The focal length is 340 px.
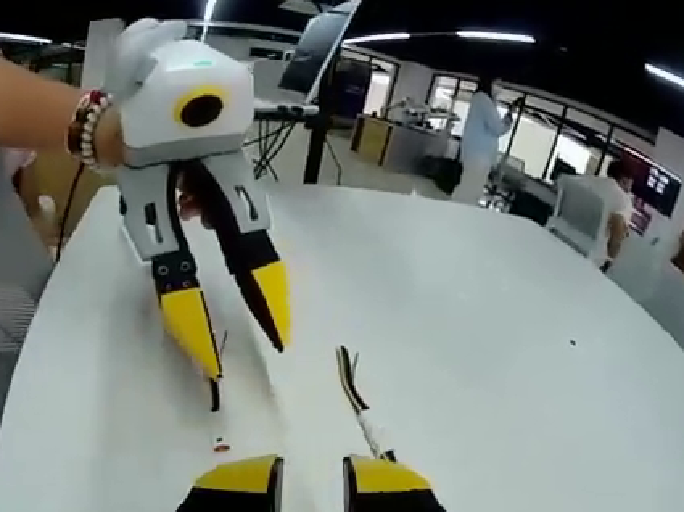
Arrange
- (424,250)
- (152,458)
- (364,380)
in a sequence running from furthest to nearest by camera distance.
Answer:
(424,250) → (364,380) → (152,458)

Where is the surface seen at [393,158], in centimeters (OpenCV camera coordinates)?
(78.4, -147.1, 493.7)

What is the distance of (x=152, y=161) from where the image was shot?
17.1cm

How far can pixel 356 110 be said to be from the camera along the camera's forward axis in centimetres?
574.8

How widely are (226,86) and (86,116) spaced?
122 mm

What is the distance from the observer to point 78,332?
0.202 meters

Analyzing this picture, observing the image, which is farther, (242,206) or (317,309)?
(317,309)

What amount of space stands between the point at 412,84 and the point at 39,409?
703.5cm

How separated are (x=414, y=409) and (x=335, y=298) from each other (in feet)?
0.450

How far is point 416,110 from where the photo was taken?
521.9cm

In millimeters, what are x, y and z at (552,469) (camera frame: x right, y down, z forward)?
(174, 156, 191)

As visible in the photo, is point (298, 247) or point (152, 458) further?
point (298, 247)

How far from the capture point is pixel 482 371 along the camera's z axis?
0.280 meters

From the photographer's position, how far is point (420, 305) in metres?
0.356

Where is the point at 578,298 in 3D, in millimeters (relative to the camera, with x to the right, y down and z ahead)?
(456, 60, 534)

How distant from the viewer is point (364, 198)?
665mm

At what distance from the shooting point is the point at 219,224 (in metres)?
0.199

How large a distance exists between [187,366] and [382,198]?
0.562 meters

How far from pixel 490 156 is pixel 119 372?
9.982ft

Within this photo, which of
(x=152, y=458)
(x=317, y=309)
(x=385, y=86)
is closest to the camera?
(x=152, y=458)

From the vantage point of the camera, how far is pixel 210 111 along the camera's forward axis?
0.527 feet

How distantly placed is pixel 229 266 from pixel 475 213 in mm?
771

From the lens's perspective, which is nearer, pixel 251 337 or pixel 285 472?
pixel 285 472
